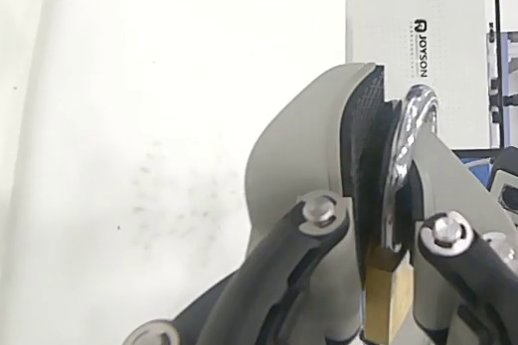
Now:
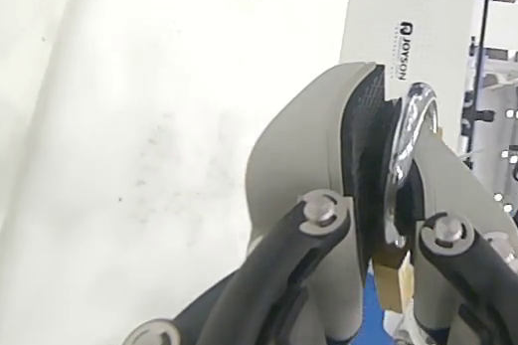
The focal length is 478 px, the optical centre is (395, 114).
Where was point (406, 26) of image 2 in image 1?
[420, 23]
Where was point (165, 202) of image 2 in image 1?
[169, 227]
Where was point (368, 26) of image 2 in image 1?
[378, 29]
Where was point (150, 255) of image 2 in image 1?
[162, 278]
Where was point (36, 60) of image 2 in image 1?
[9, 111]
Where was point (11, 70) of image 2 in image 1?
out of view
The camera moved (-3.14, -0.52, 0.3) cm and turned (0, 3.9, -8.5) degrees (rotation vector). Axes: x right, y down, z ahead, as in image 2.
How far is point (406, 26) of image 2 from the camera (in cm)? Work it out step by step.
Match in image 1: (420, 23)
Lens distortion: small
With the camera's turn undone = (420, 23) rotated by (0, -3.9, 8.5) degrees = (401, 25)
Disparity in x = 401 - 406 = -5 px, too small to triangulate
Depth ≈ 322.1 cm
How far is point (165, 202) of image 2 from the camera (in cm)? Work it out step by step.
Match in image 1: (169, 227)
Lens distortion: small
With the camera's turn undone = (169, 227) rotated by (0, -3.9, 8.5) degrees = (113, 193)
Disparity in x = 113 - 165 = -52 px
Pixels from centre = 113 - 395 = -282 px
Depth = (focal length * move right - pixels from centre * move ahead) / disparity = (478 * (-3.14) - (-282) * 0.3) / (-52) = (-1500.92 - (-84.6)) / (-52) = -1416.32 / (-52) = 27.2 cm
